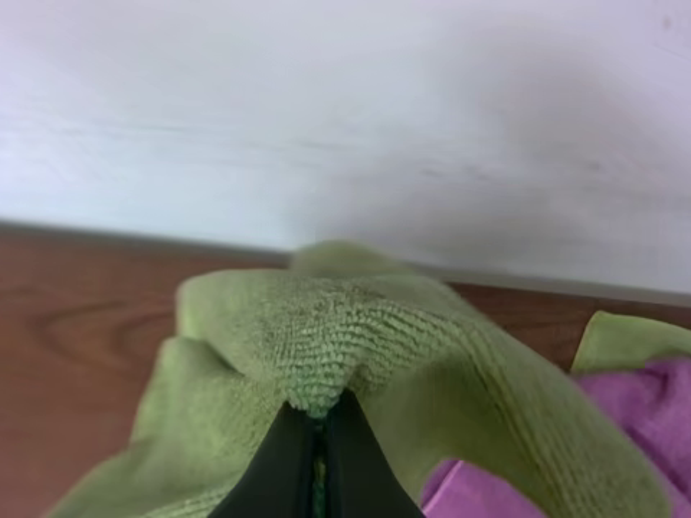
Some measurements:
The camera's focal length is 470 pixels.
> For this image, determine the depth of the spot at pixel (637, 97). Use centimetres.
32.1 centimetres
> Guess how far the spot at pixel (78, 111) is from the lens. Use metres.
0.387 metres
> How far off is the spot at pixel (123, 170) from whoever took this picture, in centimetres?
44.8 centimetres
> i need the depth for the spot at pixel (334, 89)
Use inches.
13.4 inches
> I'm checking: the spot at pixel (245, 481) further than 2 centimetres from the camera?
yes
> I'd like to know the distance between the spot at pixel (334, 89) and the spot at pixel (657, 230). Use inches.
12.8 inches
